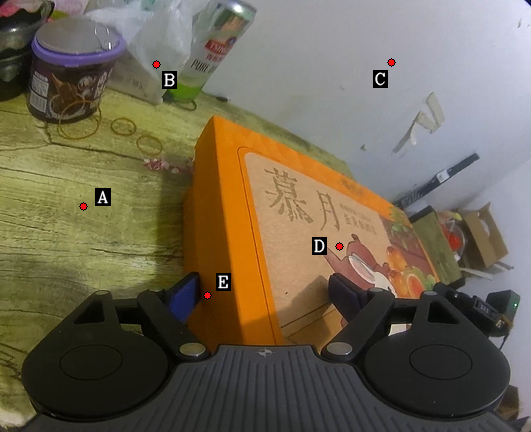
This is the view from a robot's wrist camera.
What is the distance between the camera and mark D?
Estimated at 0.176 m.
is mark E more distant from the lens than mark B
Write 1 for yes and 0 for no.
0
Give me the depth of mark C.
Depth: 0.388 m.
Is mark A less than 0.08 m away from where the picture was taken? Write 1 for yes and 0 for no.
0
